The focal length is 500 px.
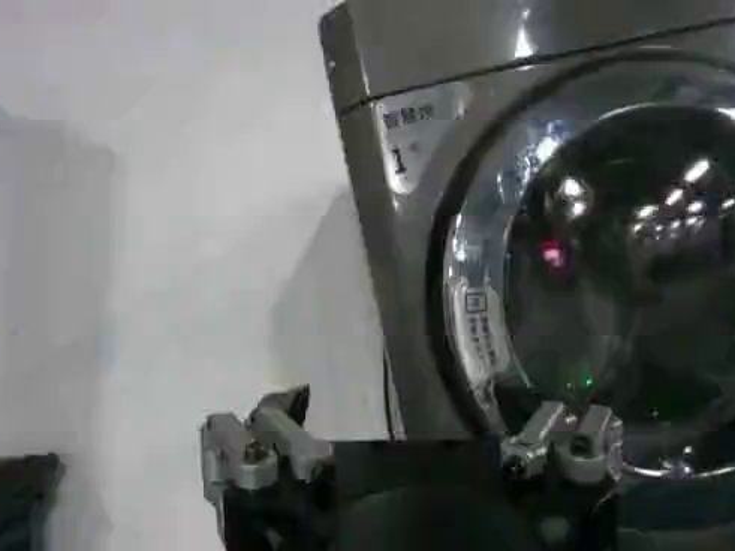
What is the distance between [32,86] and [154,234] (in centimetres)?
56.9

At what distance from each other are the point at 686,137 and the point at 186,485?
53.23 inches

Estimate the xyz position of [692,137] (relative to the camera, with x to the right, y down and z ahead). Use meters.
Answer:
(0.414, -0.176, 0.612)

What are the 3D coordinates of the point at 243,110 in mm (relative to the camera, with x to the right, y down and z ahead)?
(-348, -464, 1404)

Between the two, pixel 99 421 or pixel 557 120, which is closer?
pixel 557 120

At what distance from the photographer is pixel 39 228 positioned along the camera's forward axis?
4.587 ft

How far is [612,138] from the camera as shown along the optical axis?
61.6cm

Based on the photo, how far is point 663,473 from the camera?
1.940 feet

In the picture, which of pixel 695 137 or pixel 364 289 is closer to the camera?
pixel 695 137

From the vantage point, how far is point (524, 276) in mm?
649

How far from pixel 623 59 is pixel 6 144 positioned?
1.574 metres

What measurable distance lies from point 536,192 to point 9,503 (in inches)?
54.50

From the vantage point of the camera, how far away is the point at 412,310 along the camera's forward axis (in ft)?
2.004

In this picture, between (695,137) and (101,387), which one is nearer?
(695,137)

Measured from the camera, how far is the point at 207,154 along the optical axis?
1.394 meters

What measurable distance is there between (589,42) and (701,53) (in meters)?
0.148

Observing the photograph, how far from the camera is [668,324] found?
65.7 cm

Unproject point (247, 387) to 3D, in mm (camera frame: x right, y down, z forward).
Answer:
(-321, 300, 1336)

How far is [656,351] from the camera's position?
65.7 cm

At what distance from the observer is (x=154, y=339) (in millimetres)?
1355

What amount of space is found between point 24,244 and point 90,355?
1.194 ft
